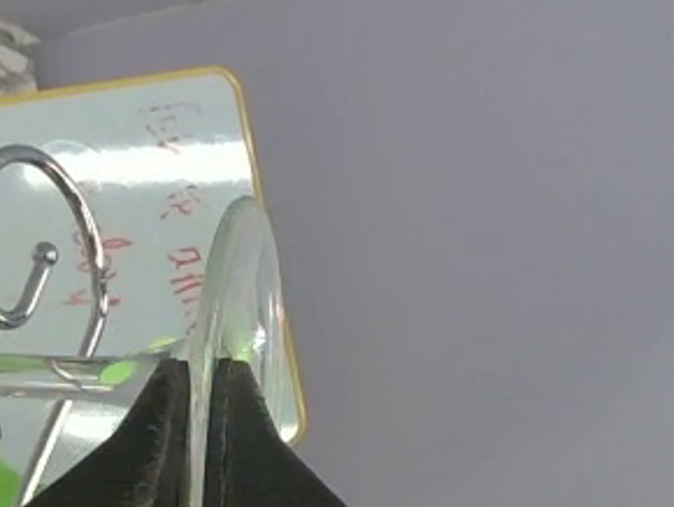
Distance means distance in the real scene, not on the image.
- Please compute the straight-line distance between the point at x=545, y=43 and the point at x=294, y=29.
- Approximately 9.7 in
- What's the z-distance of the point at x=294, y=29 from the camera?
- Approximately 36.8 in
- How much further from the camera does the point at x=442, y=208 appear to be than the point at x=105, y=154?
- Approximately 6.0 in
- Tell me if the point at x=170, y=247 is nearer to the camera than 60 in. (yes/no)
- Yes
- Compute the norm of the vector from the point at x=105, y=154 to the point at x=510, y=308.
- Approximately 16.0 in
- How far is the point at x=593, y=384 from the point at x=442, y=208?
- Approximately 8.5 in
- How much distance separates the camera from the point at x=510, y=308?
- Approximately 35.0 in
